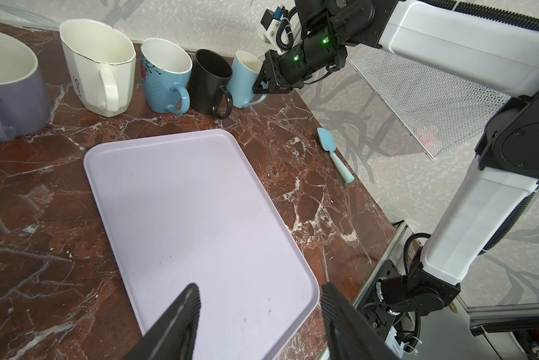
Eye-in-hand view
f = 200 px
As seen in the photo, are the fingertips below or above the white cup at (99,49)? The fingertips appear below the white cup at (99,49) in the photo.
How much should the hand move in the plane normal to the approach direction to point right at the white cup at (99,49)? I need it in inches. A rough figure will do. Aligning the claw with the white cup at (99,49) in the gripper's frame takes 10 in left and 5 in up.
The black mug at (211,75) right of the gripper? No
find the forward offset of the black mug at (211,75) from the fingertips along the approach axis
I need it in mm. Around 378 mm to go.
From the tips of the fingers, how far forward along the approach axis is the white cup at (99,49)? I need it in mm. Approximately 302 mm.
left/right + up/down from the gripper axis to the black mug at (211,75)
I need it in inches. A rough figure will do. Move the gripper 4 in left and 3 in up.
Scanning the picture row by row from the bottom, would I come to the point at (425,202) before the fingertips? No.
